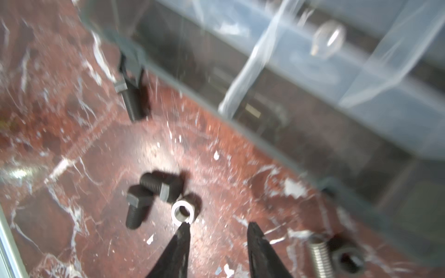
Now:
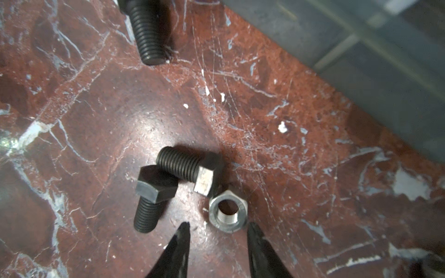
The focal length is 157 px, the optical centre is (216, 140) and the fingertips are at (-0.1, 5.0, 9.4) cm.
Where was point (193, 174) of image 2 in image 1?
[159, 188]
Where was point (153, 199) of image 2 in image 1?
[136, 205]
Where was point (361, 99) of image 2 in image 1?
[258, 137]
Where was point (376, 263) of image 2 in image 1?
[281, 243]
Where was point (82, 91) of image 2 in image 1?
[95, 139]
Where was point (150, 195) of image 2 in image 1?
[134, 203]
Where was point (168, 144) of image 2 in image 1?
[148, 170]
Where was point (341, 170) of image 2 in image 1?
[252, 181]
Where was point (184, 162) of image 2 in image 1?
[155, 181]
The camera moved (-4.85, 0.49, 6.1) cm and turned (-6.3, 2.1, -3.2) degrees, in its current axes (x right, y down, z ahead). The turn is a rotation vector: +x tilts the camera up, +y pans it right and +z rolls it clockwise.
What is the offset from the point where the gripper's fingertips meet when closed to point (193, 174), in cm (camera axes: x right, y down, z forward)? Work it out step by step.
Match in image 1: (159, 188)
Lens distortion: small
Without the rotation = (159, 188) rotated by (6.3, -2.1, 3.2) degrees = (152, 167)
Shift in x = 152 - 193 = -41 px
Pixels from centre = 152 - 216 = -64 px
Depth = (focal length * move right - pixels from centre * move ahead) / shift = (157 * (-4.85) - (-64) * 6.1) / (-41) = (-761.45 - (-390.4)) / (-41) = -371.05 / (-41) = 9.1 cm
Right of the camera ≈ -1.4 cm
Down from the camera ≈ 1.8 cm
From the fingertips = (right, down, depth) - fingertips = (-1.4, 1.8, 9.1) - (-0.1, 5.0, 9.4) = (-1.3, -3.2, -0.3) cm
Would closing now pinch that exact spot? no
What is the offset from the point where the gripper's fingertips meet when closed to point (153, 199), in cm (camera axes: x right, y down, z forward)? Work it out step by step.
Match in image 1: (136, 205)
Lens distortion: small
Without the rotation = (136, 205) rotated by (6.3, -2.1, 3.2) degrees = (129, 182)
Shift in x = 129 - 153 = -24 px
Pixels from centre = 129 - 216 = -87 px
Depth = (focal length * move right - pixels from centre * move ahead) / shift = (157 * (-4.85) - (-87) * 6.1) / (-24) = (-761.45 - (-530.7)) / (-24) = -230.75 / (-24) = 9.6 cm
Right of the camera ≈ -3.9 cm
Down from the camera ≈ 3.4 cm
From the fingertips = (right, down, depth) - fingertips = (-3.9, 3.4, 9.6) - (-0.1, 5.0, 9.4) = (-3.8, -1.6, 0.2) cm
Would closing now pinch that exact spot? maybe
